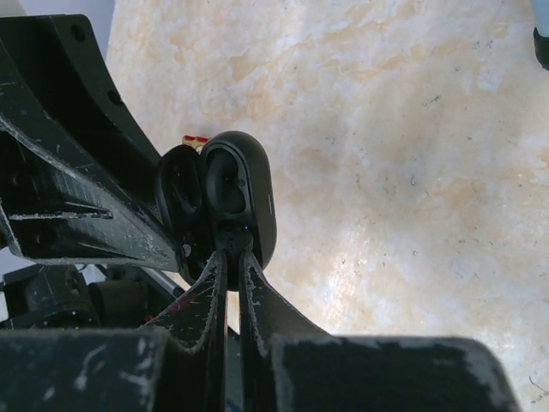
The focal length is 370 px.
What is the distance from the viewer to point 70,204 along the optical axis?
6.07 inches

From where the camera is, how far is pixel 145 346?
3.2cm

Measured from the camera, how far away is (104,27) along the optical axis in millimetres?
578

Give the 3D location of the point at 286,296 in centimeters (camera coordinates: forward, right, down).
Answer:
(31.2, 0.9, 7.6)

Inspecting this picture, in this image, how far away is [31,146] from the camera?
0.135 meters

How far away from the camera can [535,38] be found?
18.8 cm

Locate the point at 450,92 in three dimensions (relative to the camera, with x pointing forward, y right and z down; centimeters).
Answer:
(23.5, 10.8, -7.0)

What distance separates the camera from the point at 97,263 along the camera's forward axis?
15.9cm

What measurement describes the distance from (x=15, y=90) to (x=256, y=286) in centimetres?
12.1

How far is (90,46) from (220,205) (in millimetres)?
101

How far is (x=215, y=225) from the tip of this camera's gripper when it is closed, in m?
0.018

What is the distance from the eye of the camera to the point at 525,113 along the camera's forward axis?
0.690ft

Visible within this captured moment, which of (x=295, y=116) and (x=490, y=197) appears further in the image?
(x=295, y=116)

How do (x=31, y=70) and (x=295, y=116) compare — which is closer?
(x=31, y=70)

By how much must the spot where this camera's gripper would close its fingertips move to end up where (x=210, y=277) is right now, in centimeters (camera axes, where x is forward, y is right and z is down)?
(-3.7, -0.4, 0.0)

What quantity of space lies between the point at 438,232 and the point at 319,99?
0.136 meters

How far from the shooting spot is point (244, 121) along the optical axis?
0.354 m

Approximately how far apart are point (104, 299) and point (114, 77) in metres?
0.336

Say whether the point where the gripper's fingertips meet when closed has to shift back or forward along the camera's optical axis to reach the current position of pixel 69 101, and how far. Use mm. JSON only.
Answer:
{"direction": "forward", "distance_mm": 20}

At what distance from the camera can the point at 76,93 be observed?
16.5 cm

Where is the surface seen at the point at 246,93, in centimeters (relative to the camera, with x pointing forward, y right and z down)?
(35.3, -2.7, -10.6)

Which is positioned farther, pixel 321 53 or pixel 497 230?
pixel 321 53

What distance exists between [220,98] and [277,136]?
0.308 feet

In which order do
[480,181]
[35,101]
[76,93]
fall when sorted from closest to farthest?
[35,101] < [76,93] < [480,181]

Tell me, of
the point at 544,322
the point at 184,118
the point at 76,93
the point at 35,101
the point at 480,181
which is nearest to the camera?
the point at 35,101

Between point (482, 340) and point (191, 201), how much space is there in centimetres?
18.4

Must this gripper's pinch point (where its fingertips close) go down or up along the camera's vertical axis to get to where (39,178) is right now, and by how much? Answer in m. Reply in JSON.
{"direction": "up", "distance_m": 0.033}
